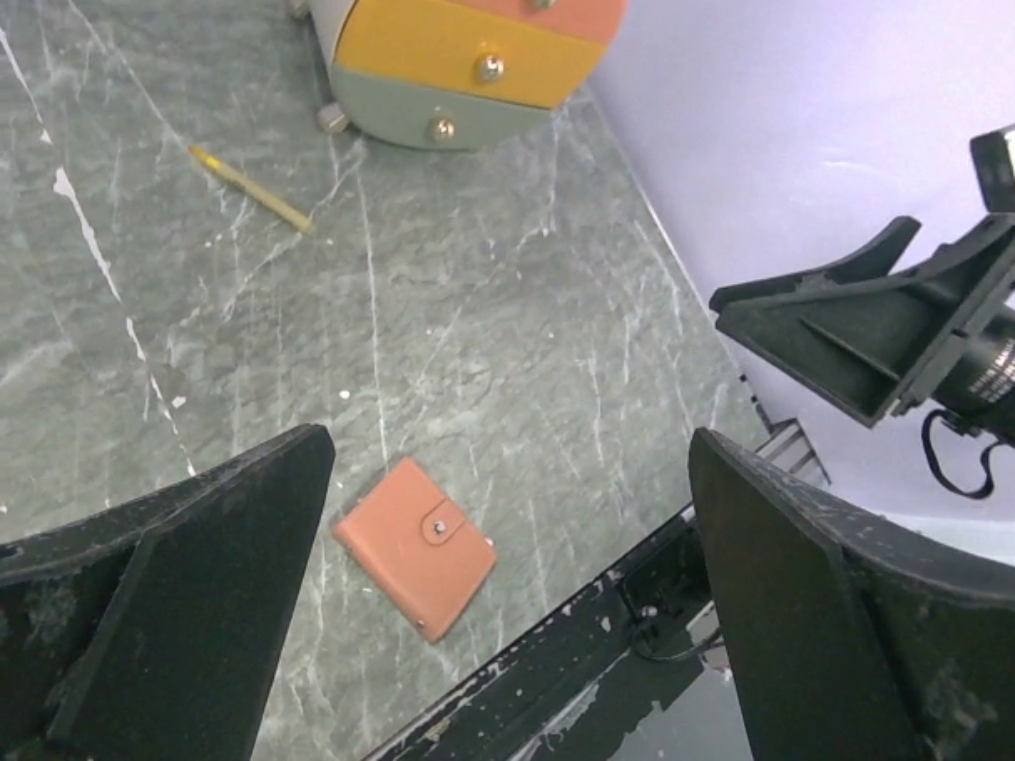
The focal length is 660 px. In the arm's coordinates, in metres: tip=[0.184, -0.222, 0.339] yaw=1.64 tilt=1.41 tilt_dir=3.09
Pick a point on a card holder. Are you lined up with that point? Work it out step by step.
Card holder: pixel (410, 536)
Where the gripper would land if lowered straight down: (212, 608)
Error right in the picture ≈ 0.115 m
Error up in the picture ≈ 0.057 m
Picture right, in the arm's axes = (cos(yaw), sin(yaw)) = (cos(1.64), sin(1.64)) = (-0.069, 0.998)
Picture up, in the arm's axes = (-sin(yaw), cos(yaw)) = (-0.998, -0.069)
Move = error right · picture right + error up · picture up = 0.115 · (-0.069, 0.998) + 0.057 · (-0.998, -0.069) = (-0.065, 0.111) m
New position = tip + move = (0.184, -0.222) + (-0.065, 0.111) = (0.119, -0.111) m
Distance to move = √((-0.065)² + 0.111²) = 0.129 m
Lined up (within 0.02 m)? 0.129 ≥ 0.02, so no
